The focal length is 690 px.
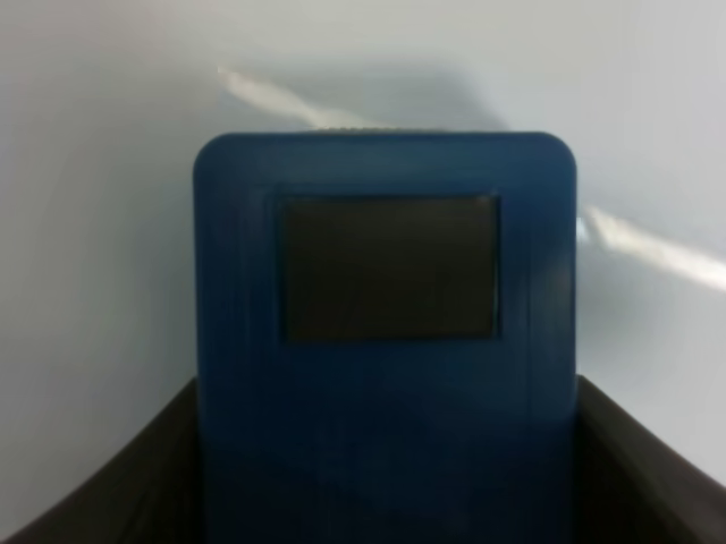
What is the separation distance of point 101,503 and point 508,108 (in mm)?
111

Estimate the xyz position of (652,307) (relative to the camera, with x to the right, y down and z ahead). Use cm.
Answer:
(6.3, 0.8, 15.4)

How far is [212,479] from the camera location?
0.095 meters

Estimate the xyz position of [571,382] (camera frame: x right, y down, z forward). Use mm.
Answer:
(29, 16, 99)

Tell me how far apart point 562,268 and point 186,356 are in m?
0.087

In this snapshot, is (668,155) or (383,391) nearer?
(383,391)

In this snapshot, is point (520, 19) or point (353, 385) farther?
point (520, 19)

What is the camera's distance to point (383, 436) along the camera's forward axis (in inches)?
3.80

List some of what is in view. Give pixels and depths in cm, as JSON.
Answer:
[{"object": "board eraser", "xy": [386, 339], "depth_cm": 9.5}]

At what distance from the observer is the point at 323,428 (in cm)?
9.6

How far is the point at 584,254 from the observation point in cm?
15.2

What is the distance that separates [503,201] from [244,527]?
5.8cm

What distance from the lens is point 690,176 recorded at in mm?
152

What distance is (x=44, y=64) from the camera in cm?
14.6

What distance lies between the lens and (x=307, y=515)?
98mm

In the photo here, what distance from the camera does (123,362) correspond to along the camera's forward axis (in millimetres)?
150

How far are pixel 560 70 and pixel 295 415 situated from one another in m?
0.098

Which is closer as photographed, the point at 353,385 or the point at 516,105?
the point at 353,385
